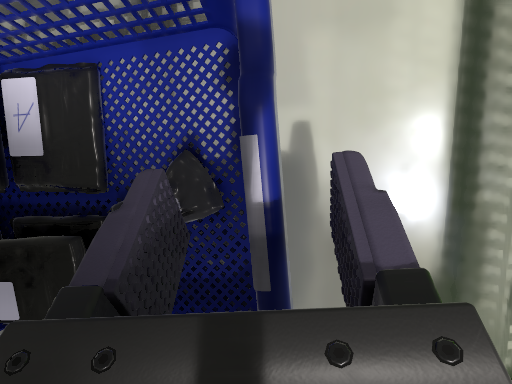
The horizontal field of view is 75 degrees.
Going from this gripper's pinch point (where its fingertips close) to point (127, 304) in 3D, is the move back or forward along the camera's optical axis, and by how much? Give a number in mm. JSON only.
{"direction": "back", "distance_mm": 42}

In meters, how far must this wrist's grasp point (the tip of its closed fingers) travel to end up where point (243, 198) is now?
0.095

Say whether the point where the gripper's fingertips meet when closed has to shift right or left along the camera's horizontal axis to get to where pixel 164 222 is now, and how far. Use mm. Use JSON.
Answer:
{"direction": "left", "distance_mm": 31}

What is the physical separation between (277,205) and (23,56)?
230mm

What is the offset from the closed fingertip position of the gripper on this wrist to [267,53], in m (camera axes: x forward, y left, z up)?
(0.000, -0.006, 0.057)

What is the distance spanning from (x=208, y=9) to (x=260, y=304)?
6.53 inches

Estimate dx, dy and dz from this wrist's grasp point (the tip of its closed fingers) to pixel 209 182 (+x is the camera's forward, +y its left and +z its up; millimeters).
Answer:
(89, 29, 9)

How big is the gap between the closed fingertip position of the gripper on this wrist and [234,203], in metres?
0.101

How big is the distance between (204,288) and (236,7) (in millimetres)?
182

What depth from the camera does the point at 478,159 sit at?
19.6 centimetres

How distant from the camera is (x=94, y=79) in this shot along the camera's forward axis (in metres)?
0.227

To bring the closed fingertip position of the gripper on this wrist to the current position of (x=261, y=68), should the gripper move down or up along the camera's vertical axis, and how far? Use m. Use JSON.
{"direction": "up", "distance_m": 0.051}

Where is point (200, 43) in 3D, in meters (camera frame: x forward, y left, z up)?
(0.218, 0.036, 0.096)

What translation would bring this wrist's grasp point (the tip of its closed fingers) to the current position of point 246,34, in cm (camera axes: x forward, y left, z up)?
(0.0, 0.3, 6.4)

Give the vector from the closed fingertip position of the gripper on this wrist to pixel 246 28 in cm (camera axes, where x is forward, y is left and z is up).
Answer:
(0.0, 0.3, 6.6)

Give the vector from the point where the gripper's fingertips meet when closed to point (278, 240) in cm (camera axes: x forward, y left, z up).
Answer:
(0.1, -1.0, -1.6)

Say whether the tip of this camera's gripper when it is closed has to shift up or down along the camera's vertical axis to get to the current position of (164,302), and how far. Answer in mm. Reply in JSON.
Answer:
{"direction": "down", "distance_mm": 35}

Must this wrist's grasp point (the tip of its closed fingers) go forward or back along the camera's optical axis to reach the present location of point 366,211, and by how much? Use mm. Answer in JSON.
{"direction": "back", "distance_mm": 41}

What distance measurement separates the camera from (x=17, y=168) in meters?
0.245

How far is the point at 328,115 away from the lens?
21.1 centimetres
